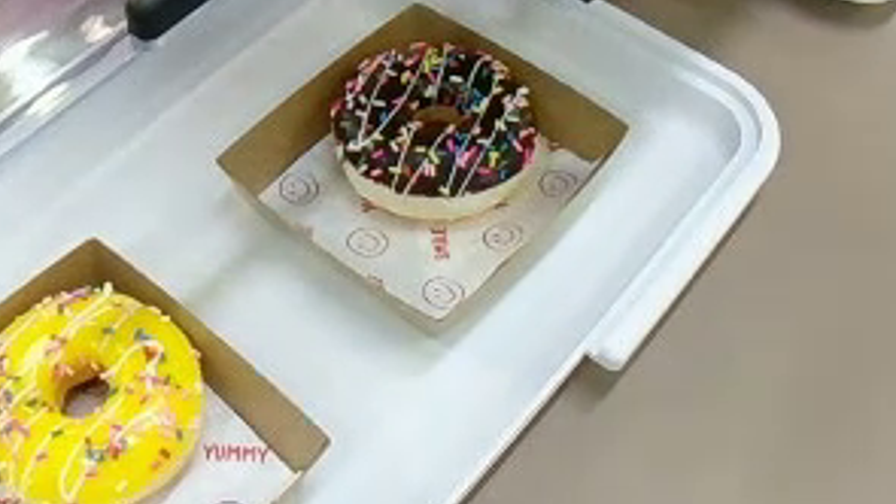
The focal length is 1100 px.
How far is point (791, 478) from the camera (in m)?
0.431
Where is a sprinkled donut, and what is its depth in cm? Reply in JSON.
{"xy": [435, 116], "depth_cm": 48.7}
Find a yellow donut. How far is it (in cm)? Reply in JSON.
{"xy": [98, 459], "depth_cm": 40.1}
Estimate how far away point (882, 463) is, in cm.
43.4
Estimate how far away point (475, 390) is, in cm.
45.1
